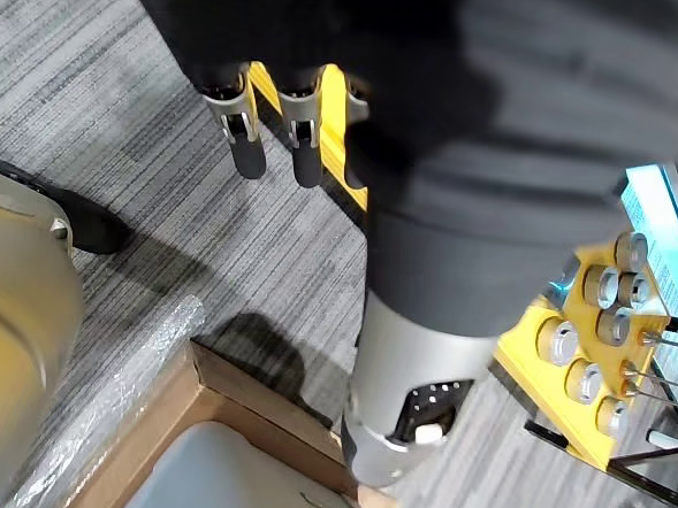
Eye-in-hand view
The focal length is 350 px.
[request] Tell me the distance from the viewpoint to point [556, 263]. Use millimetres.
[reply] Close to 69 millimetres.
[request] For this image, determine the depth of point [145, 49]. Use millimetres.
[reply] Its depth is about 573 millimetres.
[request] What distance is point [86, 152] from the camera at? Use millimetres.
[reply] Roughly 541 millimetres.
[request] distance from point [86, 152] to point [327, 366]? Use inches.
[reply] About 21.0 inches.
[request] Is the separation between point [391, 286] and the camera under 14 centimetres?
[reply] Yes.
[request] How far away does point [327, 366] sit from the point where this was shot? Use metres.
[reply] Close to 0.683 metres.
